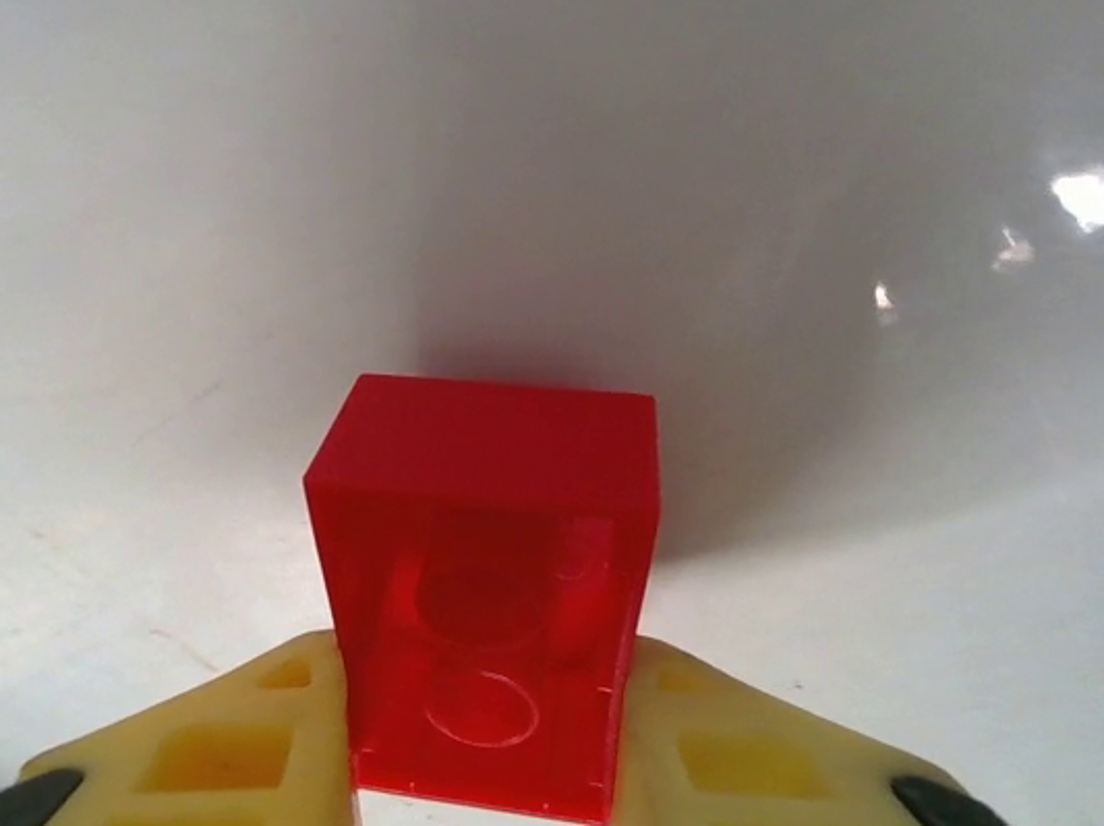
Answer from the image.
What's the red lego seen at x=487, y=514's width? Answer: ~1.2in.
wondering how long the red lego seen at x=487, y=514 is Answer: ~1.8in.
Looking at this photo, what's the depth of the red lego seen at x=487, y=514? Answer: ~2.9in.
